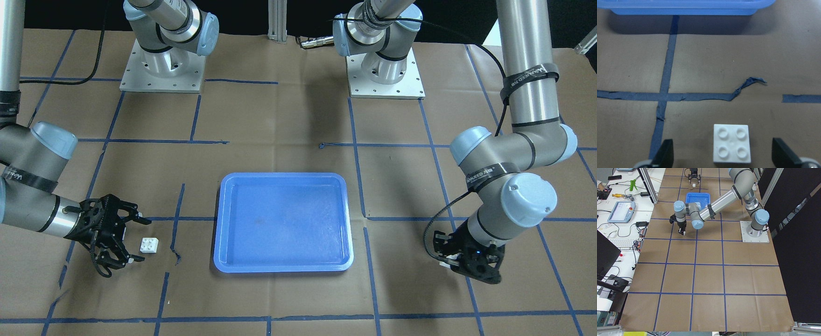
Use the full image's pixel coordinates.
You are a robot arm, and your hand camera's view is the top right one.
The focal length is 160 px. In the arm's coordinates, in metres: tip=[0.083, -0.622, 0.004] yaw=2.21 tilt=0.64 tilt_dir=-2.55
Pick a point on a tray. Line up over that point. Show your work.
Tray: pixel (685, 8)
Going straight down, the gripper lands at: (721, 142)
Offset right in the picture ≈ -0.042 m
Offset up in the picture ≈ 0.157 m
Picture right, in the arm's axes = (cos(yaw), sin(yaw)) = (cos(2.21), sin(2.21)) = (-0.597, 0.803)
Picture up, in the arm's axes = (-sin(yaw), cos(yaw)) = (-0.803, -0.597)
Move = offset right · picture right + offset up · picture up = -0.042 · (-0.597, 0.803) + 0.157 · (-0.803, -0.597) = (-0.101, -0.127) m
New position = tip + move = (0.083, -0.622) + (-0.101, -0.127) = (-0.018, -0.749) m
Length of the move = √((-0.101)² + (-0.127)²) = 0.162 m
Lined up already (within 0.02 m)? 0.162 ≥ 0.02, so no
